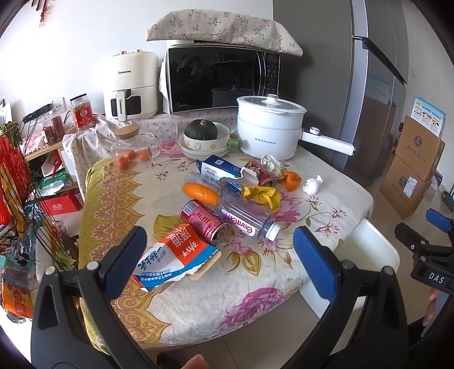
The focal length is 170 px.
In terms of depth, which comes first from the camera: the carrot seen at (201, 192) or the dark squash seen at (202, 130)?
The carrot.
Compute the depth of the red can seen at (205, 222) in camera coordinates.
Approx. 28.9 cm.
